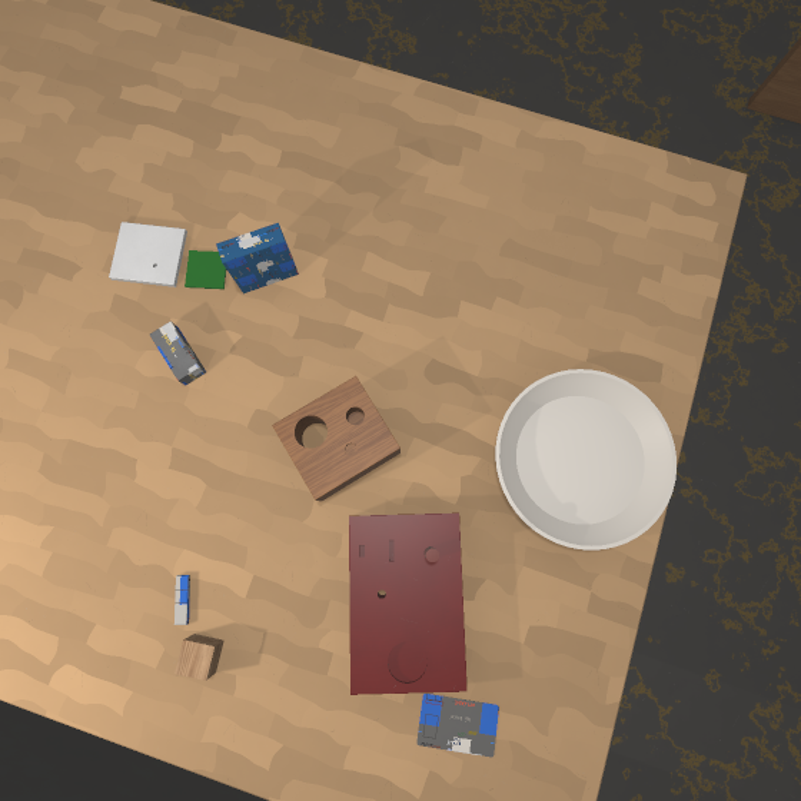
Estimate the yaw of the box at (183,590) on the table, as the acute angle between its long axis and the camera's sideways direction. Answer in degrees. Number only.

88

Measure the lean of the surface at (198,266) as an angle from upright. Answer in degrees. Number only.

90

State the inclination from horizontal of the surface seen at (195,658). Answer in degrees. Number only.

0

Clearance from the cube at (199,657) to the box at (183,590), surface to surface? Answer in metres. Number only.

0.013

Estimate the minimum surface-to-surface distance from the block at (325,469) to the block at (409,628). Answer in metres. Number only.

0.033

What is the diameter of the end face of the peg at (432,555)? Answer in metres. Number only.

0.014

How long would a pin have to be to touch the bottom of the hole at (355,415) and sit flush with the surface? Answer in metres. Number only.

0.029

